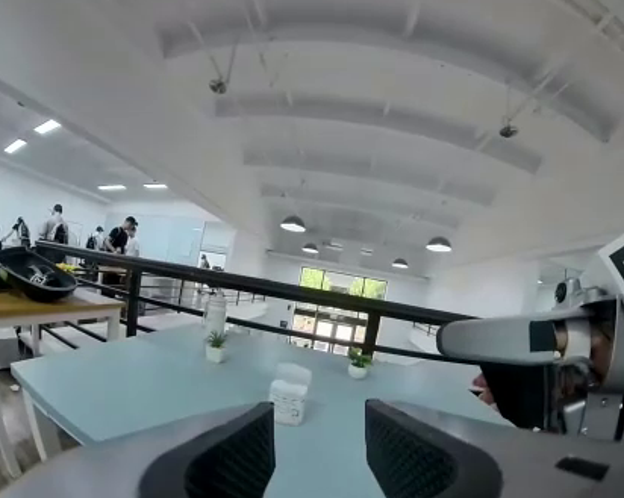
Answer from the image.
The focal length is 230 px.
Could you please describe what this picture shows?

A gripper reaches towards a table holding small potted plants and a white basket-like item, beside a railing in a bright, high-ceilinged room with people in the background.

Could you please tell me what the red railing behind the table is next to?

The railing behind the table is actually black, not red, and it runs alongside the table's far edge.

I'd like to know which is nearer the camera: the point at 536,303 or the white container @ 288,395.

white container @ 288,395

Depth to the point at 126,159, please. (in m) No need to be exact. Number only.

2.4

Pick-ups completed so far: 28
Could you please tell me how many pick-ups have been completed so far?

So far, 28 pick-ups have been completed.

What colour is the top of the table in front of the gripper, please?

Pale blue-green

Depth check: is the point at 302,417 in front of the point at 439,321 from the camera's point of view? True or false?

true

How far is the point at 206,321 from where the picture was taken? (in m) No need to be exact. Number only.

0.8

